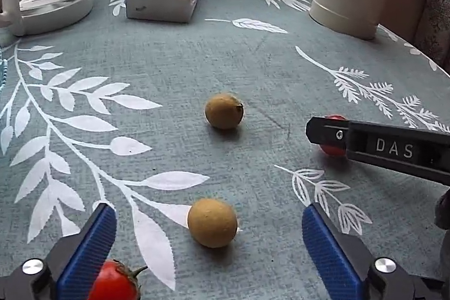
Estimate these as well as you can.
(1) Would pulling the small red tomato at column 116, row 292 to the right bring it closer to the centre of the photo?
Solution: yes
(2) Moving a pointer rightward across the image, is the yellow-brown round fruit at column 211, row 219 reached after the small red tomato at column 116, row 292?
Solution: yes
